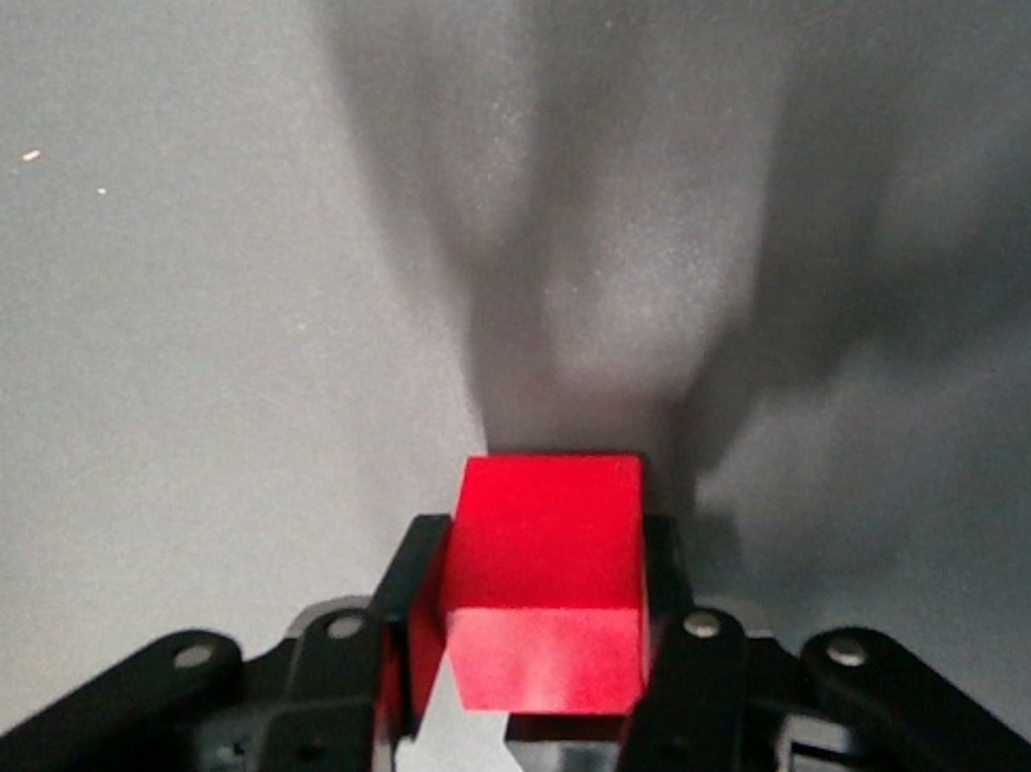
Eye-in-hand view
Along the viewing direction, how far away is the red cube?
14.1 cm

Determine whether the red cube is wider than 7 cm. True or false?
false

